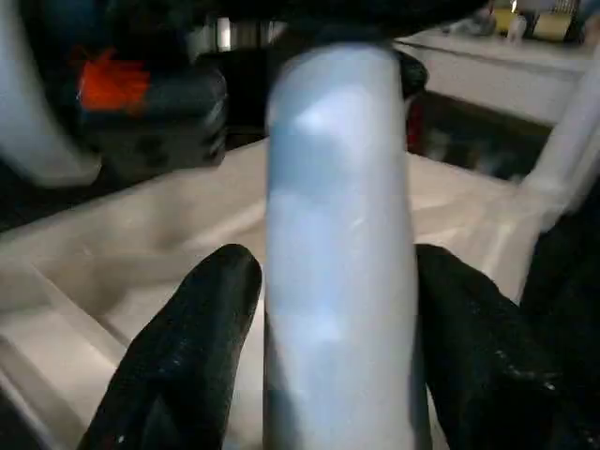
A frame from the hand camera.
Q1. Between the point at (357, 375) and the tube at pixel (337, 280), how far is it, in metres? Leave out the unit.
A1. 0.020

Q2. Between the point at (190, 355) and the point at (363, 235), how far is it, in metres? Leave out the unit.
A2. 0.044

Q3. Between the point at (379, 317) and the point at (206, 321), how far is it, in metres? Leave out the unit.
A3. 0.036

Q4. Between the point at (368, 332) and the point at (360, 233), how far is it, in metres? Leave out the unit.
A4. 0.022

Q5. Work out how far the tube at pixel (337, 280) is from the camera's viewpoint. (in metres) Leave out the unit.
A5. 0.082

